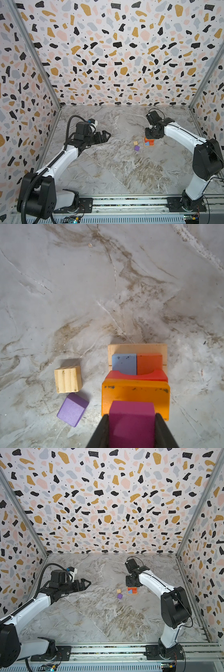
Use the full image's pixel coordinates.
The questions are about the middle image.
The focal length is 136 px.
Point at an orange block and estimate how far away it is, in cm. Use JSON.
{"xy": [136, 395], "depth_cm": 11.3}
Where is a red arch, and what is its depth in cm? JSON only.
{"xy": [136, 377], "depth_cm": 13.2}
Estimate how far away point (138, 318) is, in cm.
18.2
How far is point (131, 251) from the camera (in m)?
0.18
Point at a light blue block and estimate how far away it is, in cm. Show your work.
Position in the image: (124, 363)
Edge pixels: (112, 364), (136, 364)
Apparent size = 136 - 112 = 24 px
Real size ≈ 2.8 cm
Depth = focal length · real size / apparent size = 136 · 2.8 / 24 = 15.9 cm
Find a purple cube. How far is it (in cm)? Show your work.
Position in the image: (73, 409)
Edge pixels: (62, 404), (82, 414)
Apparent size = √((82 - 62)² + (414 - 404)²) = 22 px
Real size ≈ 2.9 cm
Depth = focal length · real size / apparent size = 136 · 2.9 / 22 = 17.9 cm
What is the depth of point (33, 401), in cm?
19.6
